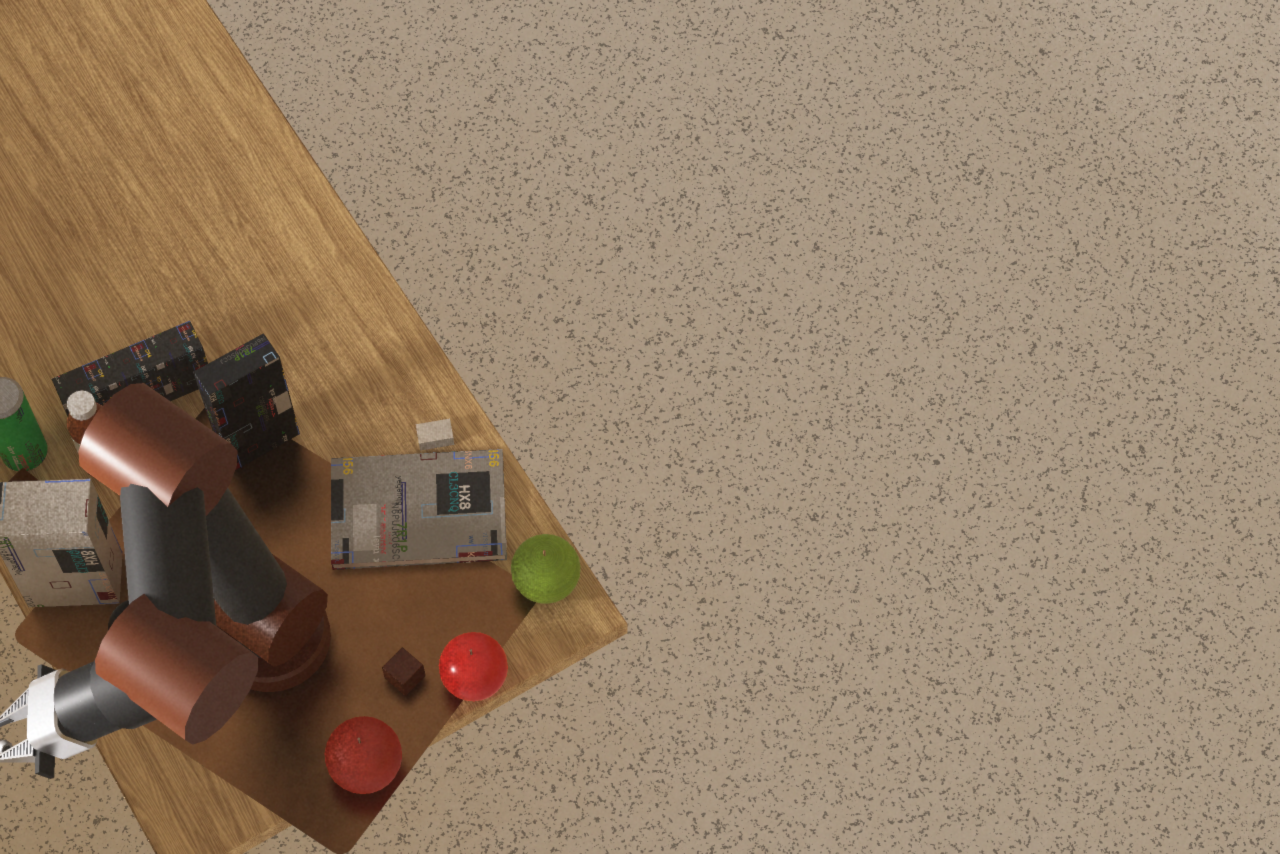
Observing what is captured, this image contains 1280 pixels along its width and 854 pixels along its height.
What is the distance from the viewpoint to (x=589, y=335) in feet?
12.000

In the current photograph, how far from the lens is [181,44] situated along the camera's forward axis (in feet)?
10.299

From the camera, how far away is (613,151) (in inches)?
150.02

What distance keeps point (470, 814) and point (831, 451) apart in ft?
2.408

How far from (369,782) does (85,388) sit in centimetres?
56.8

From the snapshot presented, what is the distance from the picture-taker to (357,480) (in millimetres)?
2832

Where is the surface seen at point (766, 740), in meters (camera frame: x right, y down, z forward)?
(0.170, 0.420, 3.360)

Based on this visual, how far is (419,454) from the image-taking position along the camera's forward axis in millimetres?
2847

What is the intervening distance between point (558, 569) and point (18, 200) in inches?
33.35

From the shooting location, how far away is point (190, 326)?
9.340 feet

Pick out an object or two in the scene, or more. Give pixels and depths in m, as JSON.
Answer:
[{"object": "cube", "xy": [403, 671], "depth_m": 2.703}, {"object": "box", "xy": [140, 363], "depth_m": 2.824}]

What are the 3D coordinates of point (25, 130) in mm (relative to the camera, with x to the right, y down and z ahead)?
(-755, -364, 3078)

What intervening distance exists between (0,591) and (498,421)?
2.402 feet

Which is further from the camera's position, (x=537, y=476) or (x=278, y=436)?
(x=537, y=476)

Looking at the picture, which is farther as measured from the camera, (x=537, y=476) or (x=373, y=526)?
(x=537, y=476)

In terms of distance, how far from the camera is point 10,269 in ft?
9.788

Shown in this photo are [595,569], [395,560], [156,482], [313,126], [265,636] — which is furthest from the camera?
[313,126]

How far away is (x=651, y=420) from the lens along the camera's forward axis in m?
3.591
